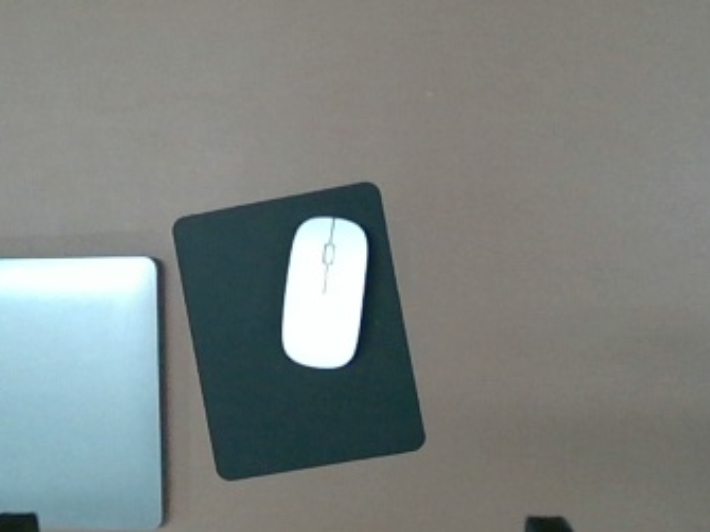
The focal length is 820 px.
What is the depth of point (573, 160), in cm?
62.1
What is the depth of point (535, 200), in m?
0.62
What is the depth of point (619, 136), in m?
0.62
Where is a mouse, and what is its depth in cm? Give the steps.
Location: (329, 255)
Endpoints: (316, 368), (332, 216)
Size in the image = √((332 - 316)² + (368 - 216)²) = 153 px
True size ≈ 11.5 cm
Distance = focal length · true size / size in the image = 820 · 11.5 / 153 = 61.6 cm
